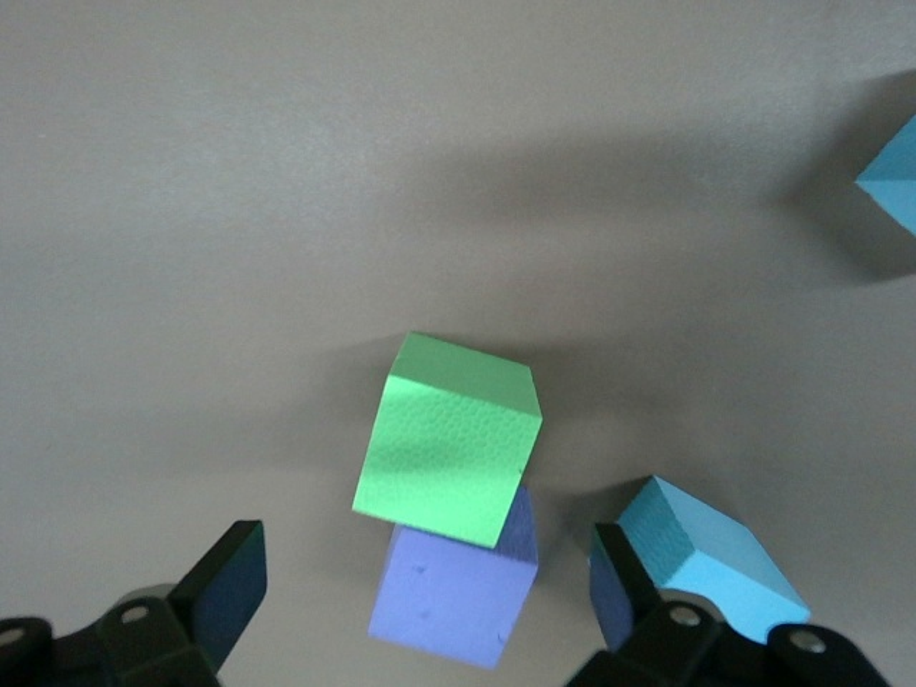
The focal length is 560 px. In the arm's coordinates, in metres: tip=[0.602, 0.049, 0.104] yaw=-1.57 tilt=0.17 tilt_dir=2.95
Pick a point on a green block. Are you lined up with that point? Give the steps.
Green block: at (452, 438)
Where the gripper would land: (440, 476)
Gap right in the image ≈ 0.005 m
Gap up in the image ≈ 0.016 m
Image right, in the arm's axes = (cos(yaw), sin(yaw)) = (cos(-1.57), sin(-1.57)) = (0.001, -1.000)
Image up, in the arm's axes = (-sin(yaw), cos(yaw)) = (1.000, 0.001)
Move = gap right * image right + gap up * image up = 0.005 * (0.001, -1.000) + 0.016 * (1.000, 0.001) = (0.016, -0.005) m
New position = tip + move = (0.602, 0.049) + (0.016, -0.005) = (0.618, 0.044) m
Length of the move = sqrt(0.016^2 + (-0.005)^2) = 0.017 m
Lined up (within 0.02 m)? 0.017 < 0.02, so yes
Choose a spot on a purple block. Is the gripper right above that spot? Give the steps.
Purple block: at (458, 593)
Where the gripper would land: (440, 476)
Gap right in the image ≈ 0.006 m
Gap up in the image ≈ -0.057 m
Image right, in the arm's axes = (cos(yaw), sin(yaw)) = (cos(-1.57), sin(-1.57)) = (0.001, -1.000)
Image up, in the arm's axes = (-sin(yaw), cos(yaw)) = (1.000, 0.001)
Move = gap right * image right + gap up * image up = 0.006 * (0.001, -1.000) + (-0.057) * (1.000, 0.001) = (-0.057, -0.006) m
New position = tip + move = (0.602, 0.049) + (-0.057, -0.006) = (0.545, 0.043) m
Length of the move = sqrt((-0.057)^2 + (-0.006)^2) = 0.057 m
Lined up (within 0.02 m)? 0.057 >= 0.02, so no
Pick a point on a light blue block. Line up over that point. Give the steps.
Light blue block: at (703, 550)
Where the gripper would land: (440, 476)
Gap right in the image ≈ 0.108 m
Gap up in the image ≈ -0.037 m
Image right, in the arm's axes = (cos(yaw), sin(yaw)) = (cos(-1.57), sin(-1.57)) = (0.001, -1.000)
Image up, in the arm's axes = (-sin(yaw), cos(yaw)) = (1.000, 0.001)
Move = gap right * image right + gap up * image up = 0.108 * (0.001, -1.000) + (-0.037) * (1.000, 0.001) = (-0.037, -0.108) m
New position = tip + move = (0.602, 0.049) + (-0.037, -0.108) = (0.565, -0.059) m
Length of the move = sqrt((-0.037)^2 + (-0.108)^2) = 0.114 m
Lined up before the move (within 0.02 m)? 0.114 >= 0.02, so no
